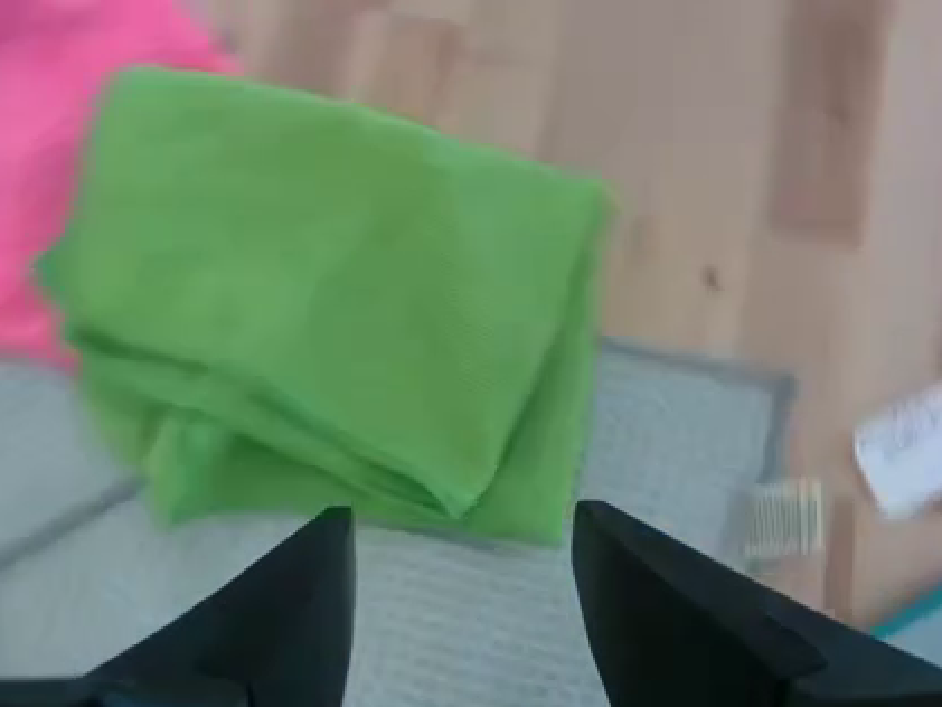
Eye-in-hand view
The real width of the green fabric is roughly 0.208m.
